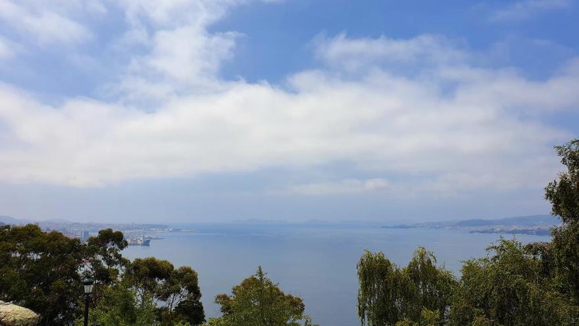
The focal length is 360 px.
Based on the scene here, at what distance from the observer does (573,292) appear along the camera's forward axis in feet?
44.1

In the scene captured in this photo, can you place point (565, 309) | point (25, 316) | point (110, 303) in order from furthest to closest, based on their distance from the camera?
point (110, 303)
point (25, 316)
point (565, 309)

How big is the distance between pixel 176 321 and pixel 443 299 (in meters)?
19.8

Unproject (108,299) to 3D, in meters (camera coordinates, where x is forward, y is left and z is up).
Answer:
(19.73, 10.00, -7.55)

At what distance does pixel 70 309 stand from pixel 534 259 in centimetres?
3097

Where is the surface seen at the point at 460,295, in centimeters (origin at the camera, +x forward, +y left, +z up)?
(1539, -737, -569)

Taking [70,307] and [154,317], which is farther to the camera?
[70,307]

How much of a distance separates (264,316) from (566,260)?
11.5 metres

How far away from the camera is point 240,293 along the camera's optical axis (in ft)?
49.2

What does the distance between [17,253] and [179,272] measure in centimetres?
1171

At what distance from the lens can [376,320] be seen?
18922 mm

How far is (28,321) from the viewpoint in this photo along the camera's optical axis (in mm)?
14680

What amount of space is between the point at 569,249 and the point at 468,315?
4441 mm

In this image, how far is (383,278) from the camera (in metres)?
19.3

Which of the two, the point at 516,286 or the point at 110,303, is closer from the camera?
the point at 516,286

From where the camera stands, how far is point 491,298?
45.1 feet

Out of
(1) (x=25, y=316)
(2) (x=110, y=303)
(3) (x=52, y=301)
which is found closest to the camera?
(1) (x=25, y=316)

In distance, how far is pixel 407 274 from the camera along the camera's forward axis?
18.8 metres

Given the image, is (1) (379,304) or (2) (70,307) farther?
(2) (70,307)

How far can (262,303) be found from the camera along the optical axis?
44.6 ft

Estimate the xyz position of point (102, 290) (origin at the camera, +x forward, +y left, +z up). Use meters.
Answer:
(26.73, 13.94, -9.54)

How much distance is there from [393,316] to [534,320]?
724 cm

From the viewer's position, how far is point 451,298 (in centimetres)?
1625
